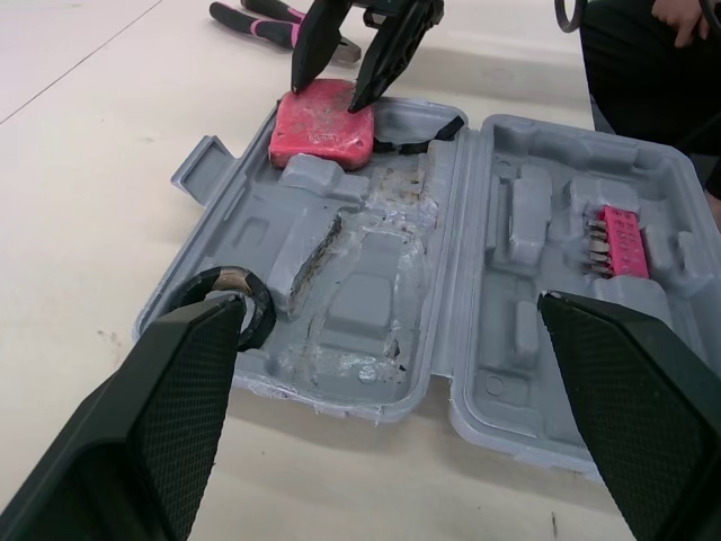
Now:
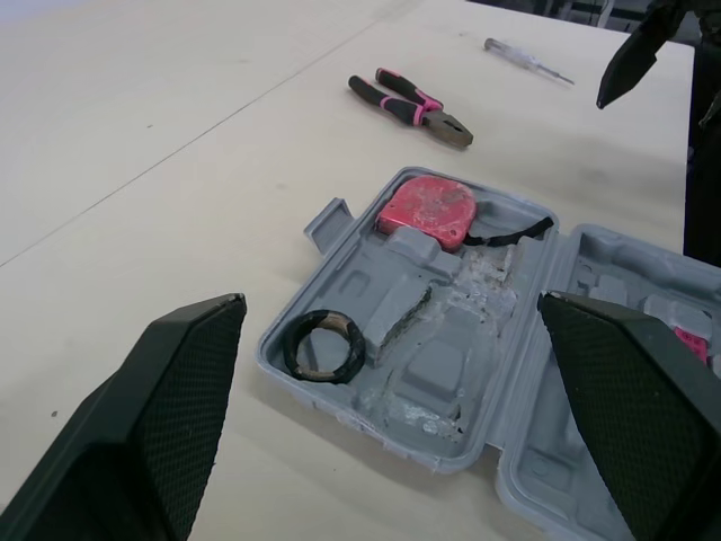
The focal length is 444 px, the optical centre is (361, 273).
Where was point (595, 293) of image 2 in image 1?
[520, 184]
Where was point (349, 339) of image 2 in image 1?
[253, 295]
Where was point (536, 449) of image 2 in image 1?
[488, 367]
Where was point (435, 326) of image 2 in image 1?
[353, 258]
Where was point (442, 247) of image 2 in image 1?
[345, 169]
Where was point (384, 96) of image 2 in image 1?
[254, 20]
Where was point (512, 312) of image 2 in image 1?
[435, 223]
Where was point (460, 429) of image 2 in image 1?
[402, 367]
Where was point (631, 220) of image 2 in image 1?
[540, 108]
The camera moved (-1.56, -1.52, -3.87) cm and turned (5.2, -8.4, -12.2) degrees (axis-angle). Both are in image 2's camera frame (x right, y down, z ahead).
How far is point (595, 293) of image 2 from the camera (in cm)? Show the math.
Same point in image 1: (520, 184)
Lens distortion: small
Corrected for the turn = (520, 184) rotated by (-5.2, 8.4, 12.2) degrees = (608, 265)
Disparity in y = 265 - 293 = -28 px
Pixels from centre = 265 - 273 = -8 px
Depth = (focal length × move down - pixels from centre × move ahead) / disparity = (444 × (-1.52) - (-8) × (-3.87)) / (-28) = (-674.88 - 30.96) / (-28) = -705.84 / (-28) = 25.2 cm
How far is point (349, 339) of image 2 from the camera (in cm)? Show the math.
Same point in image 1: (253, 295)
Lens distortion: small
Corrected for the turn = (253, 295) rotated by (-5.2, 8.4, 12.2) degrees = (313, 318)
Disparity in x = 313 - 349 = -36 px
Pixels from centre = 313 - 361 = -48 px
Depth = (focal length × move right - pixels from centre × move ahead) / disparity = (444 × (-1.56) - (-48) × (-3.87)) / (-36) = (-692.64 - 185.76) / (-36) = -878.4 / (-36) = 24.4 cm
